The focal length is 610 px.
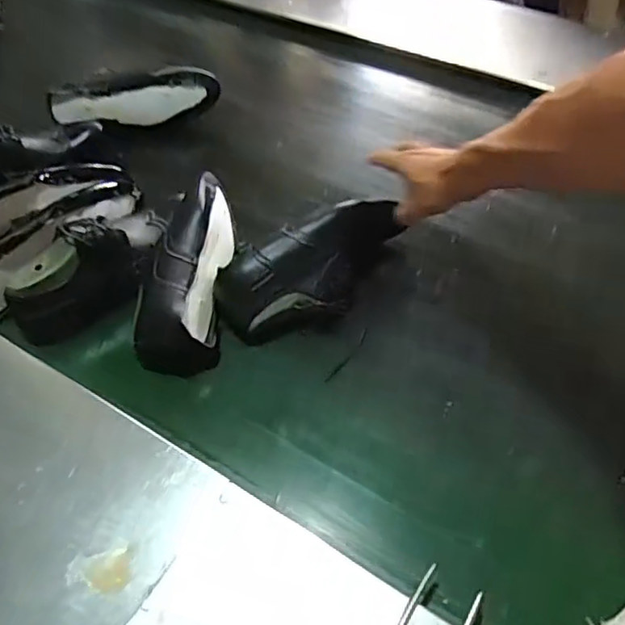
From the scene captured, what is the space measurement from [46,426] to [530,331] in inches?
21.68

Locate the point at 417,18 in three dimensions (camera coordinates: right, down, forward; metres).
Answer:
(0.204, -0.571, 1.174)

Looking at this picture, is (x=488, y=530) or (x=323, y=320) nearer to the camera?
(x=488, y=530)

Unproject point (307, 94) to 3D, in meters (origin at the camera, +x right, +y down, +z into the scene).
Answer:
(-0.009, -0.372, 1.030)

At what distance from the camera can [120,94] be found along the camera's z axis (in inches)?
37.49

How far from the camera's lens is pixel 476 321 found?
724mm

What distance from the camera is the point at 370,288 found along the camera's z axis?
2.466ft

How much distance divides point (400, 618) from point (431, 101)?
0.784 meters

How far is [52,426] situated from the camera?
644mm

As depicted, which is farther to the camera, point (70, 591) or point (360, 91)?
point (360, 91)

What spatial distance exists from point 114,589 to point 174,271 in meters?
0.334

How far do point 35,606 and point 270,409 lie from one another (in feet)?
0.930

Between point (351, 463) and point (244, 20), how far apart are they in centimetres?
91.2

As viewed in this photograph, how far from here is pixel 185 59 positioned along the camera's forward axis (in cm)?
118.0

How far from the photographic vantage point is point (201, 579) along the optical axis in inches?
21.46

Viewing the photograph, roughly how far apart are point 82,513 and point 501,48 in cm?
104.3

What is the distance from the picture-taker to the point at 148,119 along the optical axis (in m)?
0.973

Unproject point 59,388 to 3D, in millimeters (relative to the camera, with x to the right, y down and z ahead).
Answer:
(-280, 84, 670)

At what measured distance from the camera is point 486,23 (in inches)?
44.32

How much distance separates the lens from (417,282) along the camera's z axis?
765 millimetres

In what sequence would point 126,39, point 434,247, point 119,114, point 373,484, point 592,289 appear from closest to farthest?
point 373,484 < point 592,289 < point 434,247 < point 119,114 < point 126,39

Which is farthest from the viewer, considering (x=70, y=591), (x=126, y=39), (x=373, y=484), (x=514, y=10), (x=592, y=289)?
(x=126, y=39)

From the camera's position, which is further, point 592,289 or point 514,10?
point 514,10
